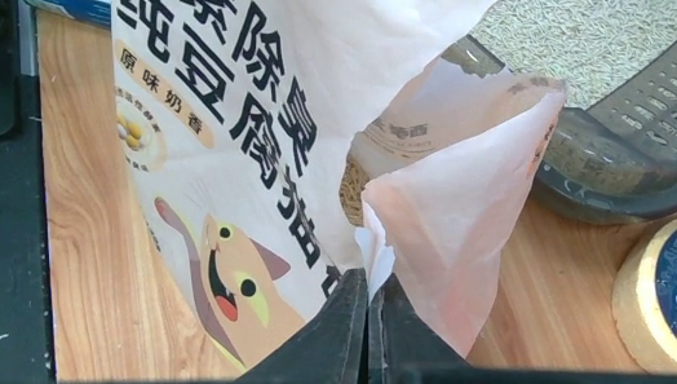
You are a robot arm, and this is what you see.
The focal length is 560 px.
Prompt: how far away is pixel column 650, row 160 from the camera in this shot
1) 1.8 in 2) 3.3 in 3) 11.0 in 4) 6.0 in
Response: 3)

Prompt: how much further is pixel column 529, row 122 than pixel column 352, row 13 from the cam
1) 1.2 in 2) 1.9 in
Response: 1)

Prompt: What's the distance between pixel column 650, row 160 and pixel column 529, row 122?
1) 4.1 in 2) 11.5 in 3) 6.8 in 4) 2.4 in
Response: 3)

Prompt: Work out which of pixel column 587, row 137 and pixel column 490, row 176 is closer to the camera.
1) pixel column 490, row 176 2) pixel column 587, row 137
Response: 1)

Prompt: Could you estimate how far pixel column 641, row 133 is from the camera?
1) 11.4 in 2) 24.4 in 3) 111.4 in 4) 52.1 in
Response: 1)

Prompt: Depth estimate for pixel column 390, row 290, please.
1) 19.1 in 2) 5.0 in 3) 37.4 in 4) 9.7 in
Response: 2)

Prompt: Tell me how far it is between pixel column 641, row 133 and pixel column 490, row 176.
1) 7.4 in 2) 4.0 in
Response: 1)

